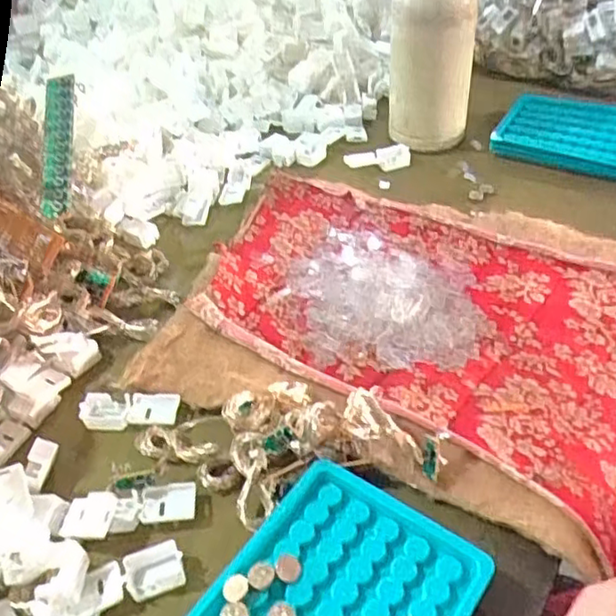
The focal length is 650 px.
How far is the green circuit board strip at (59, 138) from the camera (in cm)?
45.4
